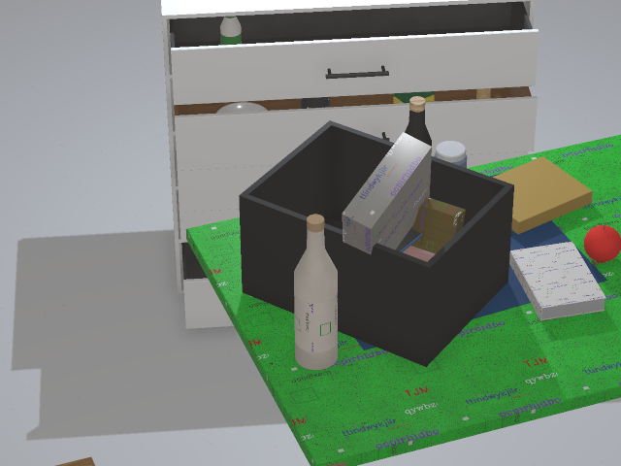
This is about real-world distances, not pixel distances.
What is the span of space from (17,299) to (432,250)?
1782mm

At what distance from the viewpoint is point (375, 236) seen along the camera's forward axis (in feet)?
11.28

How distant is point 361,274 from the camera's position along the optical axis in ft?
11.48

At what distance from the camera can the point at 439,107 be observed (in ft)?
15.25

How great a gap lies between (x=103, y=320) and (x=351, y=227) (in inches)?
67.80

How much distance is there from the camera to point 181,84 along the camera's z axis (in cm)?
458.9

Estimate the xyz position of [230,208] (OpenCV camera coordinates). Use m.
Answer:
(-0.195, -0.060, 4.835)

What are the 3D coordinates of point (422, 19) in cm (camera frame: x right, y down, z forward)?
(27.5, -52.3, 487.2)

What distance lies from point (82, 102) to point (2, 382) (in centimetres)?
128.9

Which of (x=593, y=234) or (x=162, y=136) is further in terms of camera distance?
(x=162, y=136)

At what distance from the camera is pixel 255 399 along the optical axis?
4773 mm

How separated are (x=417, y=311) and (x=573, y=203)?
0.58m

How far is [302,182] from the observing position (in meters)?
3.74

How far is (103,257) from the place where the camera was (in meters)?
5.24

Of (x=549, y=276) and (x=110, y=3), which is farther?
(x=110, y=3)

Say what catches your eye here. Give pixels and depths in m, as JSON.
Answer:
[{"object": "book", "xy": [557, 281], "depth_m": 3.680}, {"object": "bottle", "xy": [315, 302], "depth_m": 3.434}]

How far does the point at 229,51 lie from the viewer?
4549 mm

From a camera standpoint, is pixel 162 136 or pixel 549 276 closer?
pixel 549 276
